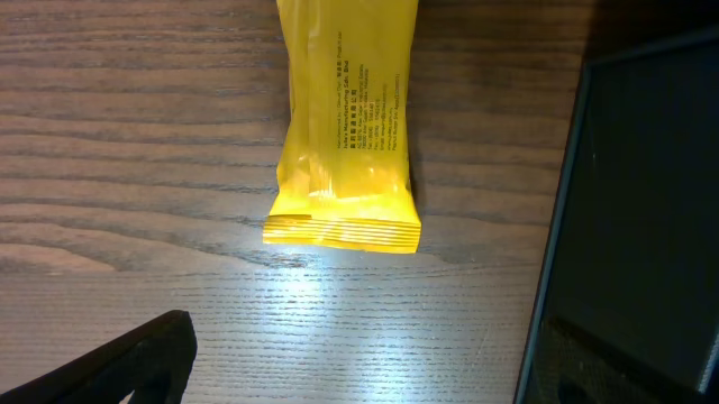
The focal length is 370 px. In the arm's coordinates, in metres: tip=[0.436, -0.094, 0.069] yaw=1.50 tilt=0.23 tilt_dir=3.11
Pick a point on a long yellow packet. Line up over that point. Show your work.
Long yellow packet: at (343, 208)
Going straight down, the gripper lands at: (361, 251)
Gap right in the image ≈ -0.007 m
Gap up in the image ≈ 0.020 m
Image right, in the arm's axes = (cos(yaw), sin(yaw)) = (cos(1.50), sin(1.50)) = (0.071, 0.997)
Image up, in the arm's axes = (-sin(yaw), cos(yaw)) = (-0.997, 0.071)
Move = gap right · image right + gap up · image up = -0.007 · (0.071, 0.997) + 0.020 · (-0.997, 0.071) = (-0.020, -0.006) m
New position = tip + move = (0.436, -0.094) + (-0.020, -0.006) = (0.416, -0.100) m
Distance to move = √((-0.020)² + (-0.006)²) = 0.021 m
Lined up before moving (within 0.02 m)? 0.021 ≥ 0.02, so no
